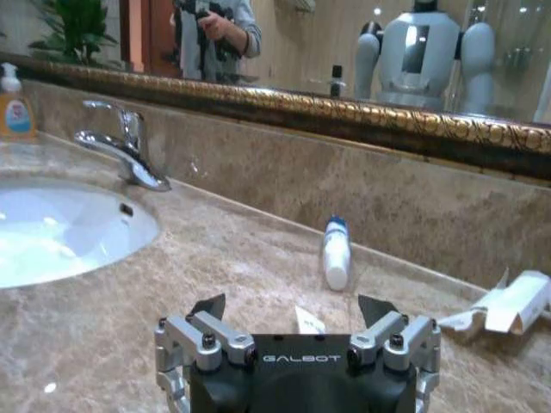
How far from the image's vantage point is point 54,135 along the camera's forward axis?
891 mm

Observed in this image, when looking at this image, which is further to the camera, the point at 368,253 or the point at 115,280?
the point at 368,253

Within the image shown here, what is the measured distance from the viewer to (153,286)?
12.25 inches

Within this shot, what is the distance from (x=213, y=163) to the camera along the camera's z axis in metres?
0.603

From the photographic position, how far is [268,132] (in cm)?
53.4

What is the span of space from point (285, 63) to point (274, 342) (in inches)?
94.88

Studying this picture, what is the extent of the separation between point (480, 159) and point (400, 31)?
2.766 feet

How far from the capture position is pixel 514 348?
11.95 inches

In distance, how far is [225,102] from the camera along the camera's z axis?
55.9 centimetres

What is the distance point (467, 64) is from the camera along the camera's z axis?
98.3 centimetres

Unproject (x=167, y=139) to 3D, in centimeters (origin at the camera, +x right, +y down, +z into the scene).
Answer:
(-25.8, -12.8, 65.7)

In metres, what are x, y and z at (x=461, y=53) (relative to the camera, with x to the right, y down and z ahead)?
(0.666, -0.431, 1.003)

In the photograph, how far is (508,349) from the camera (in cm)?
29.9

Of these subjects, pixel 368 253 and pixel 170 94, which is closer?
pixel 368 253

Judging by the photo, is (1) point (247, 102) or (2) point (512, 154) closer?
(2) point (512, 154)

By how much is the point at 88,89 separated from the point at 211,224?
576mm

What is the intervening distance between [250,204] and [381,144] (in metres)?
0.265

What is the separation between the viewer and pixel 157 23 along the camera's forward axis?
1948mm

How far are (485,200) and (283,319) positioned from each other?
1.038 feet

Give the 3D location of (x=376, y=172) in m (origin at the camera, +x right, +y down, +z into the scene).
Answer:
(0.161, -0.049, 0.452)

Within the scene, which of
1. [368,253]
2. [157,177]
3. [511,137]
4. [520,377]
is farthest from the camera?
[157,177]

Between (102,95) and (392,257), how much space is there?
0.782 m

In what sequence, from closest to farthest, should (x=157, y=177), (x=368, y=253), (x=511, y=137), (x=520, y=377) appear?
(x=520, y=377) < (x=511, y=137) < (x=368, y=253) < (x=157, y=177)
